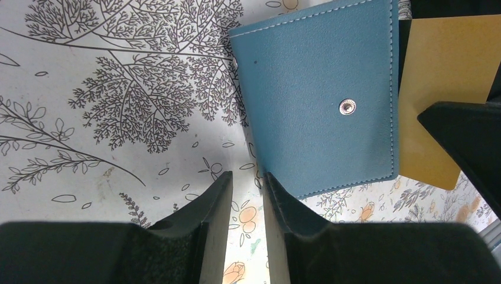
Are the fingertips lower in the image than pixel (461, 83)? yes
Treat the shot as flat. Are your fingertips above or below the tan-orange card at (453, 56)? below
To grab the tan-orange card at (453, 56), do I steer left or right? right
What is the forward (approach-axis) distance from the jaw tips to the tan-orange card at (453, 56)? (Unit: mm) roughly 22 mm
